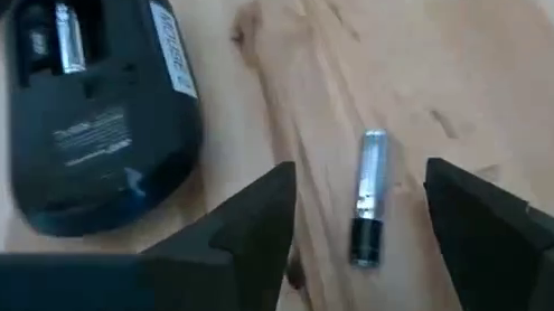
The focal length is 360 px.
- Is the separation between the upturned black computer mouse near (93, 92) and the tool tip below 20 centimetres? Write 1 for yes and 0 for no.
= 1
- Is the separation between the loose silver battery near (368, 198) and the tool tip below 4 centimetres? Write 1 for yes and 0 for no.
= 1
